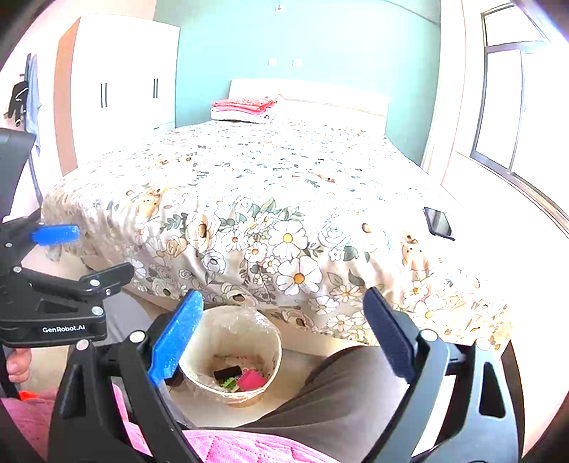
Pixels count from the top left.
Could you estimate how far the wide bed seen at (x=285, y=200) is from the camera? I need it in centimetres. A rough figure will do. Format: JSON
{"estimate_cm": 46}
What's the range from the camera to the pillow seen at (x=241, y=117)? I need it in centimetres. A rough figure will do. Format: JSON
{"estimate_cm": 188}
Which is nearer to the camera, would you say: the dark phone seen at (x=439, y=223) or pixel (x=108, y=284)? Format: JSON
{"estimate": "pixel (x=108, y=284)"}
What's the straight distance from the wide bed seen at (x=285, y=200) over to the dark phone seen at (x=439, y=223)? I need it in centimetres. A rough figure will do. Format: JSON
{"estimate_cm": 44}
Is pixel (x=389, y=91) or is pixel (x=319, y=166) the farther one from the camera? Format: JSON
{"estimate": "pixel (x=389, y=91)"}
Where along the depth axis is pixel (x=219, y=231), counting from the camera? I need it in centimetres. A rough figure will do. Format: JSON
{"estimate_cm": 42}
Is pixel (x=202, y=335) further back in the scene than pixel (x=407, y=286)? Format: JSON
{"estimate": true}
